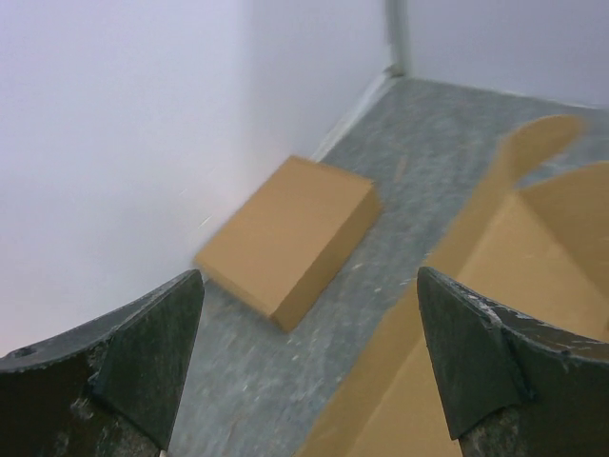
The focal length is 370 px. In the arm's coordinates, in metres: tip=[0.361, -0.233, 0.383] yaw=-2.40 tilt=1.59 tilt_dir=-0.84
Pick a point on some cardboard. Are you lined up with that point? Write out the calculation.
Cardboard: at (278, 252)
Where the gripper would land if lowered vertically: (405, 447)
Error right in the image ≈ -0.136 m
Error up in the image ≈ 0.252 m
Image right, in the arm's axes = (cos(yaw), sin(yaw)) = (cos(-2.40), sin(-2.40)) = (-0.737, -0.675)
Image up, in the arm's axes = (-sin(yaw), cos(yaw)) = (0.675, -0.737)
Move = error right × image right + error up × image up = -0.136 × (-0.737, -0.675) + 0.252 × (0.675, -0.737) = (0.270, -0.094) m
New position = tip + move = (0.361, -0.233) + (0.270, -0.094) = (0.631, -0.327) m
Length of the move = √(0.270² + (-0.094)²) = 0.286 m
Lined up (within 0.02 m)? 0.286 ≥ 0.02, so no
